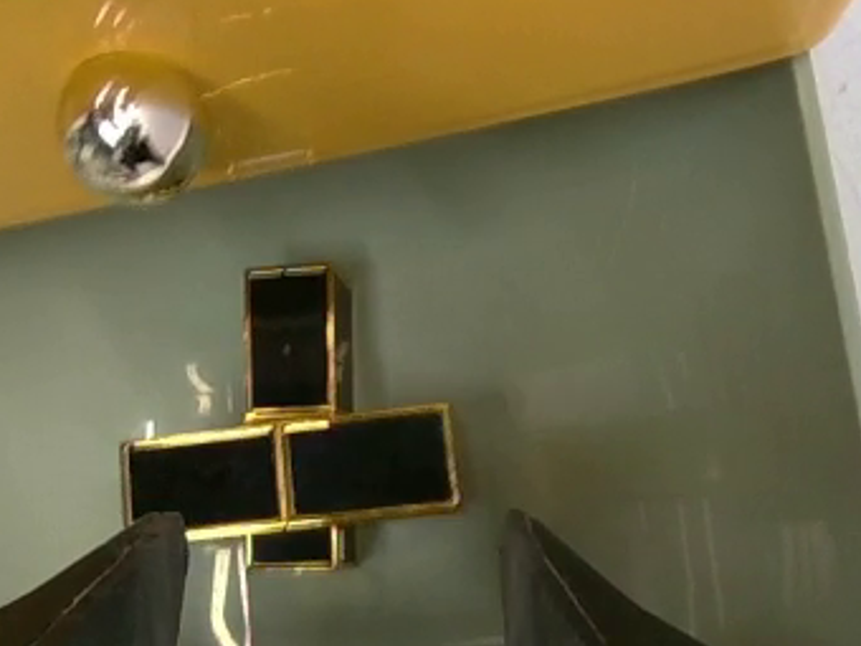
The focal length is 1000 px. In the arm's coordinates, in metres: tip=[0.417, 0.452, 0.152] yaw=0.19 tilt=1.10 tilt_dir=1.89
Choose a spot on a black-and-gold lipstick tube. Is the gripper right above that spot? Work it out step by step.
Black-and-gold lipstick tube: at (370, 459)
Going straight down, the gripper lands at: (469, 579)
Error right in the image ≈ -0.011 m
Error up in the image ≈ 0.021 m
Image right, in the arm's axes = (cos(yaw), sin(yaw)) = (cos(0.19), sin(0.19)) = (0.982, 0.189)
Image up, in the arm's axes = (-sin(yaw), cos(yaw)) = (-0.189, 0.982)
Move = error right × image right + error up × image up = -0.011 × (0.982, 0.189) + 0.021 × (-0.189, 0.982) = (-0.015, 0.019) m
Target = tip + move = (0.417, 0.452) + (-0.015, 0.019) = (0.402, 0.471) m
Length of the move = √((-0.015)² + 0.019²) = 0.024 m
Lined up (within 0.02 m)? 0.024 ≥ 0.02, so no
